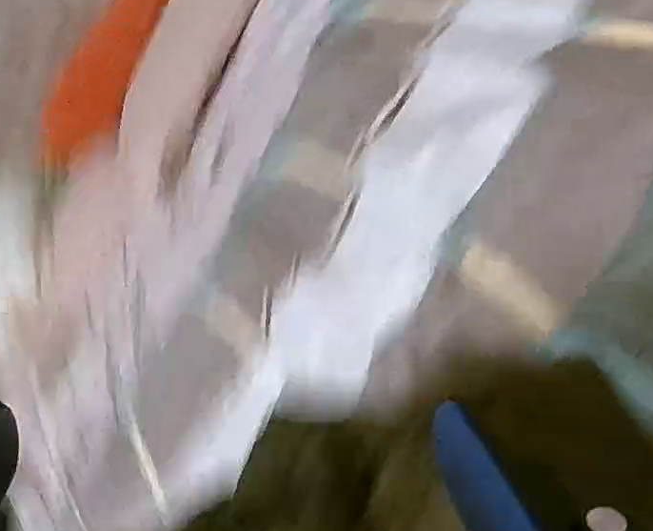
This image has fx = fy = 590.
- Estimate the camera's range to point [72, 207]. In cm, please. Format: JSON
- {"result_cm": 108.8}
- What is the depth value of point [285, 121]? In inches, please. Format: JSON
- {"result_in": 26.4}
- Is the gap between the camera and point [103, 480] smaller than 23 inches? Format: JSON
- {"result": false}
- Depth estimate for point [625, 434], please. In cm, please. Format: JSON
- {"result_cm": 25.8}
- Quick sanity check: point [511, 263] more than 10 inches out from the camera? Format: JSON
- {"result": true}
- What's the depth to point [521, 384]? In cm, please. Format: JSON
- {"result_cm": 32.2}
